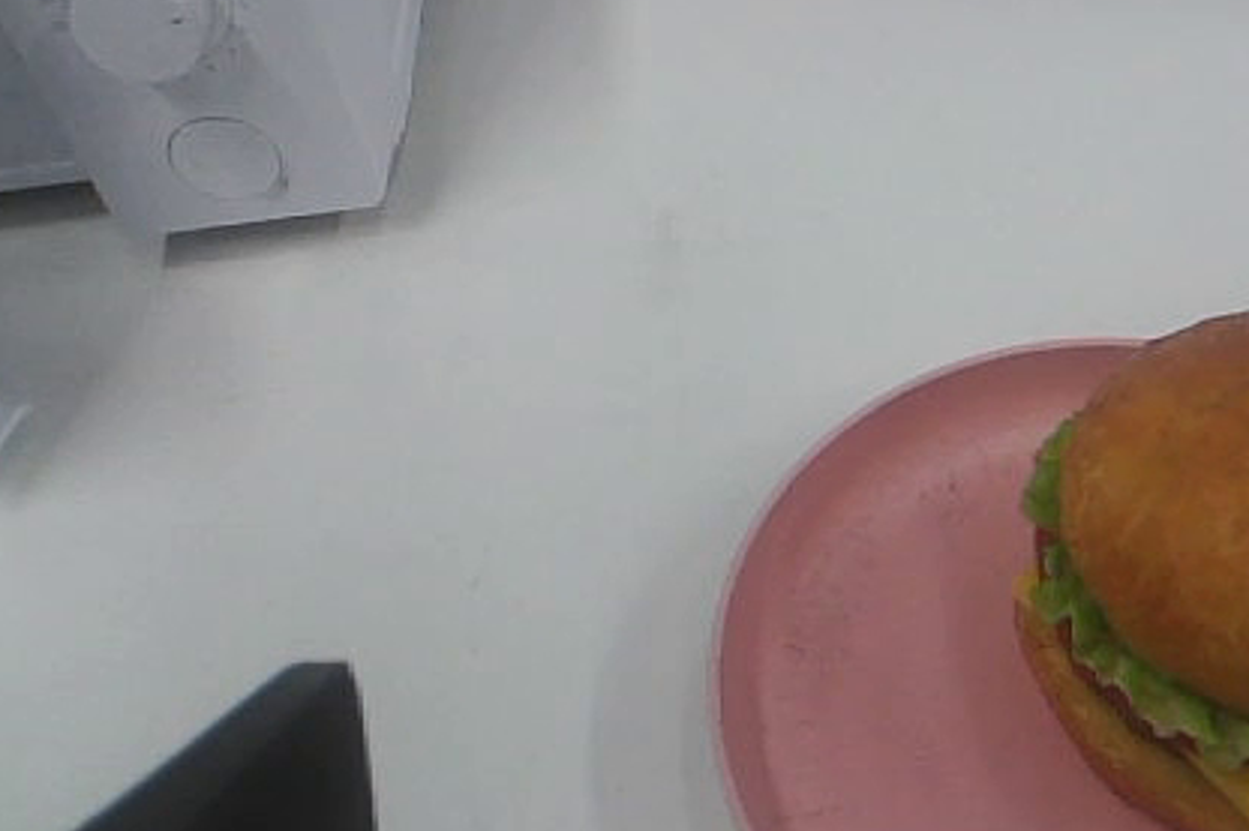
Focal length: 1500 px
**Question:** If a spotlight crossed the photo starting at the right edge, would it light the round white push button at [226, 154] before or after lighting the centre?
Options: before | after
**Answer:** after

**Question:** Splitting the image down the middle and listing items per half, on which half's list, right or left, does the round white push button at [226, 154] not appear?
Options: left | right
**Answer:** right

